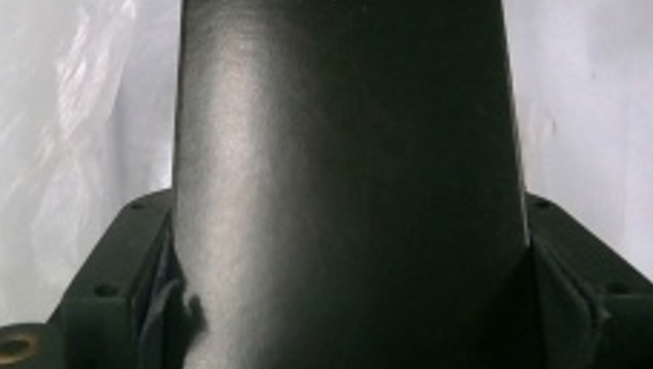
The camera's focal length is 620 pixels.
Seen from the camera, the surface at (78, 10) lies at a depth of 10.9 inches.
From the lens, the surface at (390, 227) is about 3.5 inches away.
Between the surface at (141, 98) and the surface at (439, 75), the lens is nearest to the surface at (439, 75).
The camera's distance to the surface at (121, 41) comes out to 10.7 inches.
